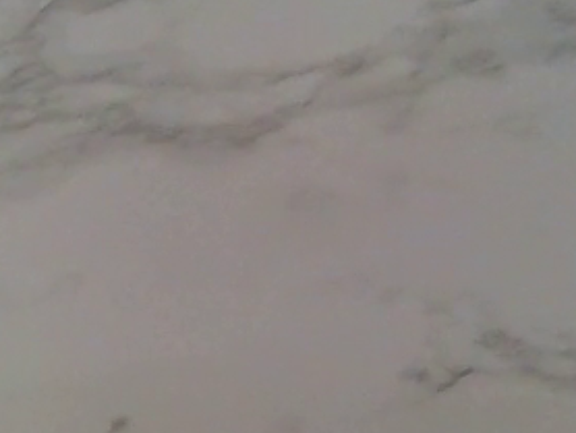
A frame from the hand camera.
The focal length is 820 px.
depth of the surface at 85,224 8.1 in.
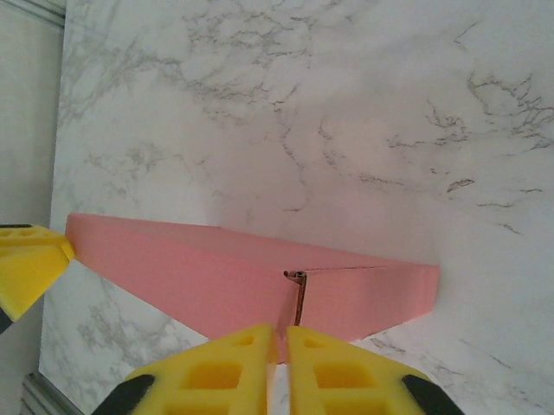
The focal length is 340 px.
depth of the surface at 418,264 7.5 in.
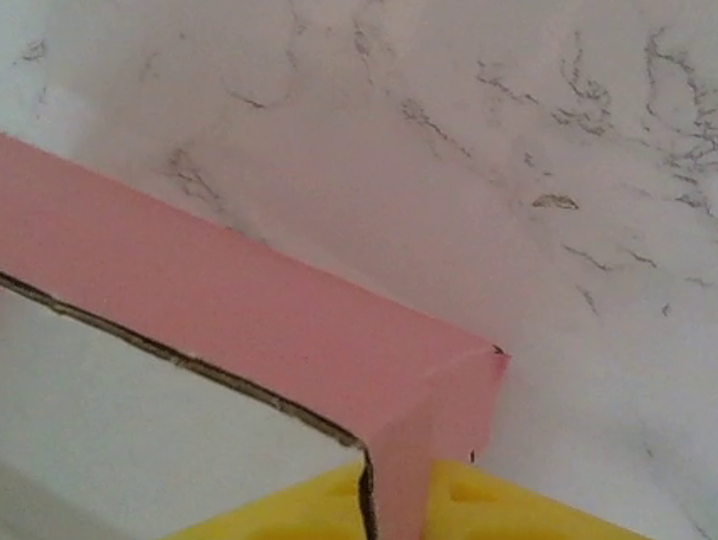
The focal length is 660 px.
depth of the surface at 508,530 2.8 in.
